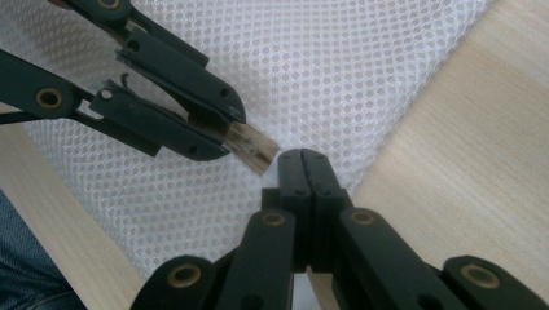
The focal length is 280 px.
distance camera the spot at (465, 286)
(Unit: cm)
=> That's 5.1 cm.
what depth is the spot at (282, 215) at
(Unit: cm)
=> Looks like 6.7 cm.
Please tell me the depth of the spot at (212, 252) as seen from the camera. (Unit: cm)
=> 9.9 cm, roughly.
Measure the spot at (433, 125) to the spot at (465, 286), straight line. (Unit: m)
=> ~0.074 m
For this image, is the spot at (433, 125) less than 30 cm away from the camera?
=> Yes
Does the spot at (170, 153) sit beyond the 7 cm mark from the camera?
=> Yes
